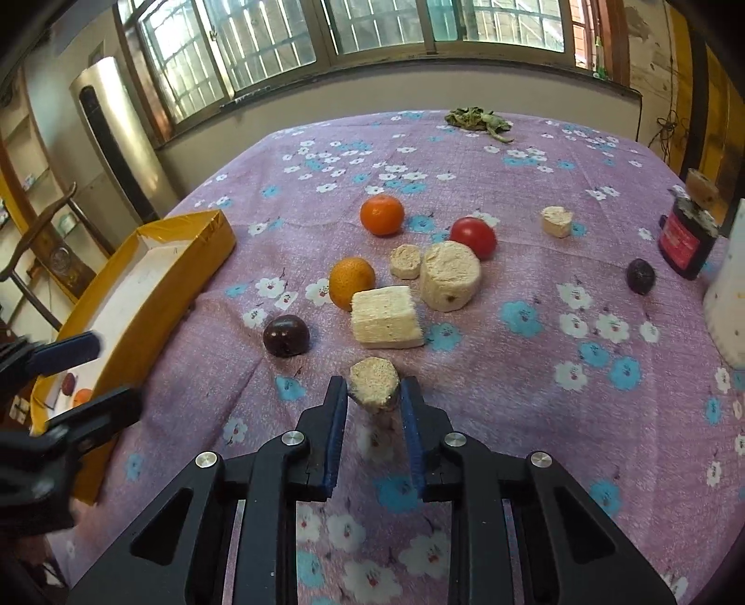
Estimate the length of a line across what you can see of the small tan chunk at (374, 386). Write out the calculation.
Physical size ≈ 2.6 cm
Opposite edges: (369, 356), (380, 412)
Size in the image = sqrt((380 - 369)^2 + (412 - 356)^2) = 57 px
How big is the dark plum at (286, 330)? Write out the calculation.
Physical size ≈ 2.6 cm
Opposite edges: (286, 314), (286, 358)
Size in the image = 358 - 314 = 44 px
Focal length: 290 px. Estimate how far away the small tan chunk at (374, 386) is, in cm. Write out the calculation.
Distance = focal length * physical size / size in the image = 290 * 2.6 / 57 = 13.2 cm
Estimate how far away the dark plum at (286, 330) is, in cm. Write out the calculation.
Distance = focal length * physical size / size in the image = 290 * 2.6 / 44 = 17.1 cm
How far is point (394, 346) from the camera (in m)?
0.150
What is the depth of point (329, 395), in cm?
10.4
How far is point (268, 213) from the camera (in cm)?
29.9
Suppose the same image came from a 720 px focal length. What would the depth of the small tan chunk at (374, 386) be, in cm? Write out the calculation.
Distance = focal length * physical size / size in the image = 720 * 2.6 / 57 = 32.8 cm
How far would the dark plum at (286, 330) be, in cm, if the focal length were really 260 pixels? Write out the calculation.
Distance = focal length * physical size / size in the image = 260 * 2.6 / 44 = 15.4 cm
